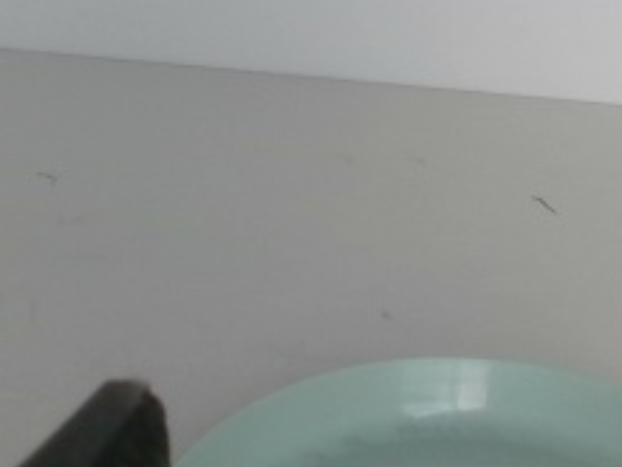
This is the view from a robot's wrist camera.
Depth of the surface at 89,420 from the viewer, in centimeters?
10.6 centimetres

In the actual world, the surface at 467,423 is how far from the surface at 450,7, in centimeters?
29.0 centimetres

what is distance between the surface at 422,256 and the surface at 199,275
I need it in centimeters.
9.1 centimetres

What's the distance to the surface at 199,275 from the camera position, in centimeters?
49.9 centimetres

If I'm looking through this camera, how far away is the surface at 450,7, in centimeters?
64.0 centimetres

Estimate, in the real 3D scene, the distance from the surface at 60,284 to the surface at 504,329. I need it in centimeters.
16.7 centimetres

